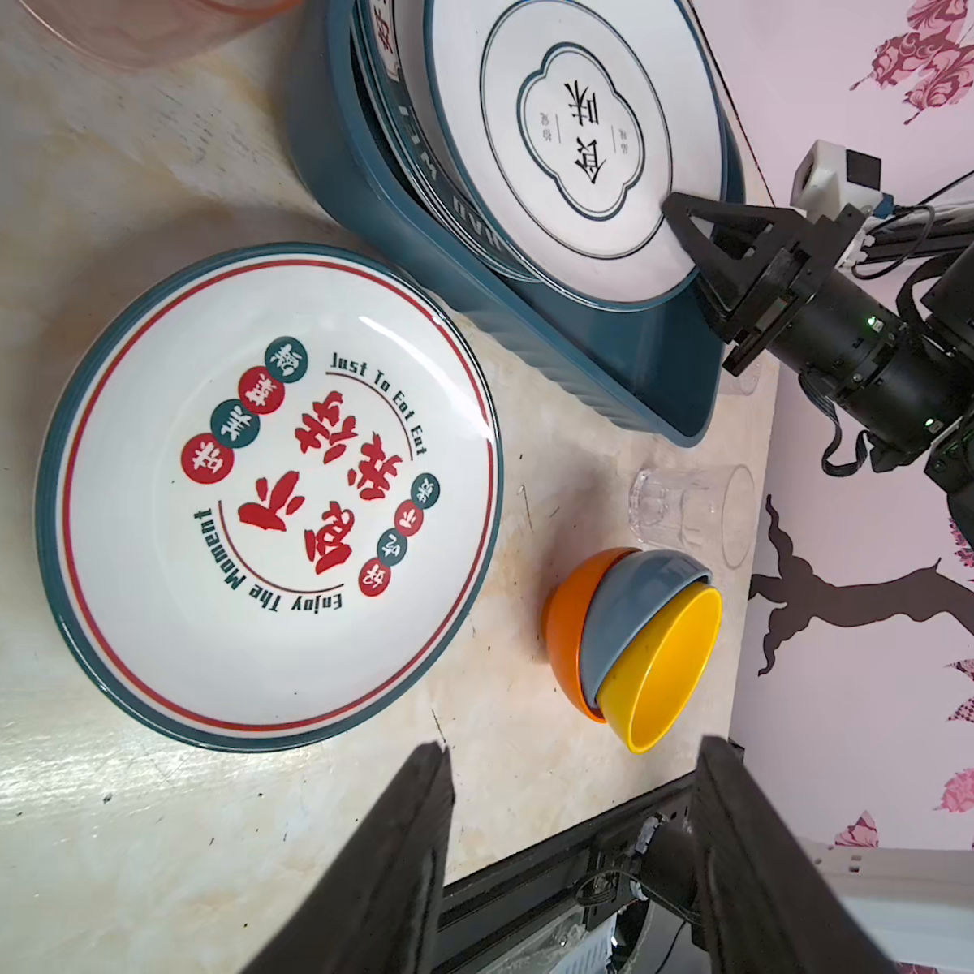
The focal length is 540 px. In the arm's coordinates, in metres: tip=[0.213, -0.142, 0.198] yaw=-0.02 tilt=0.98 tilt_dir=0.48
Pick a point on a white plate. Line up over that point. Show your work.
White plate: pixel (252, 610)
Spot straight below the gripper: (164, 592)
Error right in the image ≈ 0.032 m
Error up in the image ≈ -0.014 m
Image right, in the arm's axes = (cos(yaw), sin(yaw)) = (cos(-0.02), sin(-0.02)) = (1.000, -0.020)
Image up, in the arm's axes = (-sin(yaw), cos(yaw)) = (0.020, 1.000)
Move = error right · image right + error up · image up = 0.032 · (1.000, -0.020) + (-0.014) · (0.020, 1.000) = (0.032, -0.015) m
Goal = tip + move = (0.213, -0.142) + (0.032, -0.015) = (0.245, -0.157) m
Length of the move = √(0.032² + (-0.015)²) = 0.035 m
Lined up before moving (within 0.02 m)? 0.035 ≥ 0.02, so no
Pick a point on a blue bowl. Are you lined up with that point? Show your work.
Blue bowl: pixel (642, 583)
Spot straight below the gripper: (164, 592)
Error right in the image ≈ 0.227 m
Error up in the image ≈ -0.030 m
Image right, in the arm's axes = (cos(yaw), sin(yaw)) = (cos(-0.02), sin(-0.02)) = (1.000, -0.020)
Image up, in the arm's axes = (-sin(yaw), cos(yaw)) = (0.020, 1.000)
Move = error right · image right + error up · image up = 0.227 · (1.000, -0.020) + (-0.030) · (0.020, 1.000) = (0.226, -0.035) m
Goal = tip + move = (0.213, -0.142) + (0.226, -0.035) = (0.439, -0.177) m
Length of the move = √(0.226² + (-0.035)²) = 0.229 m
Lined up (within 0.02 m)? 0.229 ≥ 0.02, so no
